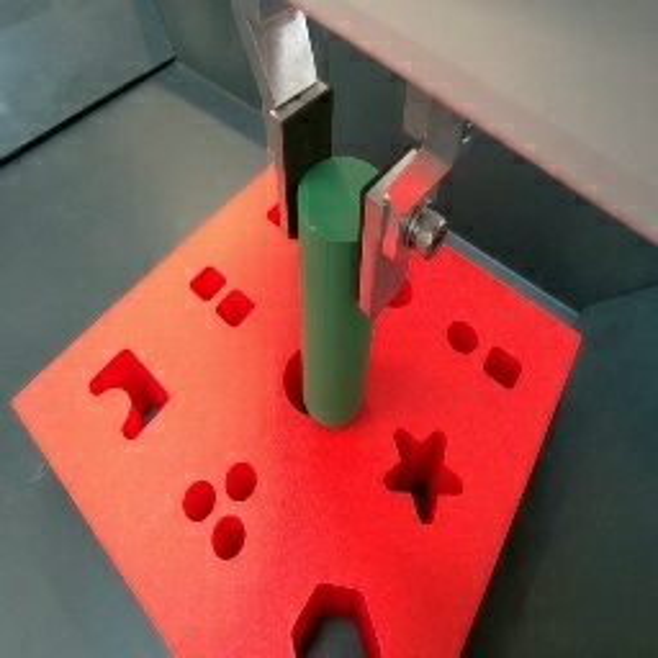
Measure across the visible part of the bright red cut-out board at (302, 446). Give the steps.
True size ≈ 24.1 cm
Endpoints: (69, 347), (504, 533)
Size in pixels = √((504 - 69)² + (533 - 347)²) = 473 px
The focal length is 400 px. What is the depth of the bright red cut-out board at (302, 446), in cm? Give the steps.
Distance = focal length · true size / size in pixels = 400 · 24.1 / 473 = 20.4 cm
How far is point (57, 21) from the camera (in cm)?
42.6
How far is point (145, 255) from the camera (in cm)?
33.5
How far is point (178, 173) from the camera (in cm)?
38.7
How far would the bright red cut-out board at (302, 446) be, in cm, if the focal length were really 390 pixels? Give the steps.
Distance = focal length · true size / size in pixels = 390 · 24.1 / 473 = 19.9 cm
